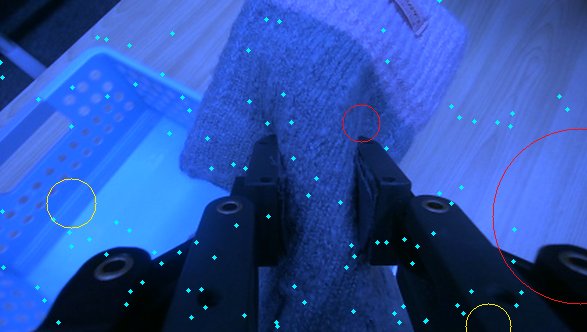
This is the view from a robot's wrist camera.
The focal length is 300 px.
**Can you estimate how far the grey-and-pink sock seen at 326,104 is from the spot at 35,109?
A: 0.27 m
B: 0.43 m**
A

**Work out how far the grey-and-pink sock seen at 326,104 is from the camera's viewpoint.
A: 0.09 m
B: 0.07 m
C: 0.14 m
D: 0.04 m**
A

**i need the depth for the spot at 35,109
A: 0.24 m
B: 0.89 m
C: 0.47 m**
A

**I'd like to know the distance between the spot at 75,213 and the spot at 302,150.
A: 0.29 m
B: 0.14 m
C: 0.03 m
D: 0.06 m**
A

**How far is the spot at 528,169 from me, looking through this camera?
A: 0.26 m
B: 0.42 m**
A

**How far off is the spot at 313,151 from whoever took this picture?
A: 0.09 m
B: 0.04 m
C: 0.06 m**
A

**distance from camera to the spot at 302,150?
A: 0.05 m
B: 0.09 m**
B

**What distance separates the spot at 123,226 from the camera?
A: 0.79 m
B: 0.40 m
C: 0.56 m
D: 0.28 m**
D

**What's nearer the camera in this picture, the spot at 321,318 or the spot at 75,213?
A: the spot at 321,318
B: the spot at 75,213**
A

